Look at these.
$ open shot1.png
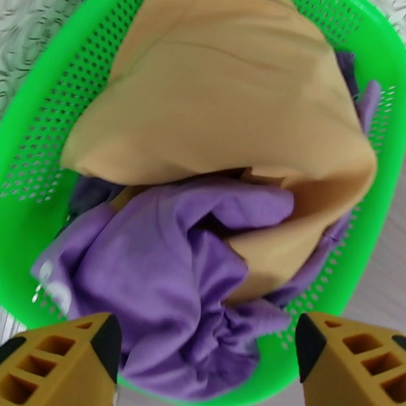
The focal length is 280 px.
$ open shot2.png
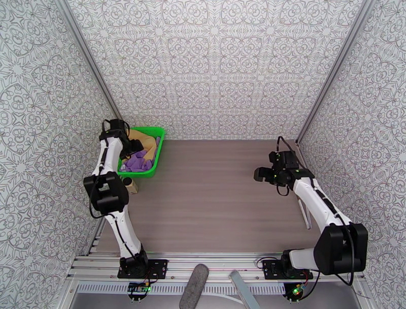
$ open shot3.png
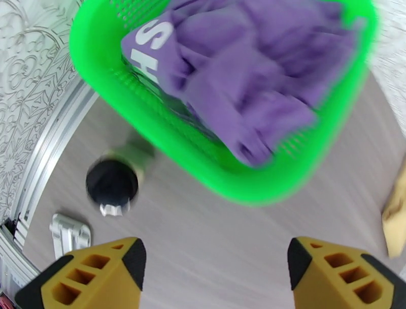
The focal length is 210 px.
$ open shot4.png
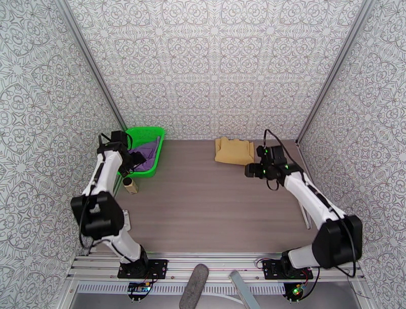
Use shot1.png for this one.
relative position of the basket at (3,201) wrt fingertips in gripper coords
13.3 cm left / 1.2 cm up / 7.7 cm forward

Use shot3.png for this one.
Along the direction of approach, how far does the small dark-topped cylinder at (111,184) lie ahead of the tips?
~5.8 cm

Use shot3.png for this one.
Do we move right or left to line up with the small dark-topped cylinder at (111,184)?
Left

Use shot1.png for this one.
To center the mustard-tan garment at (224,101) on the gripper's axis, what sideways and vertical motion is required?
1.3 cm right / 6.2 cm up

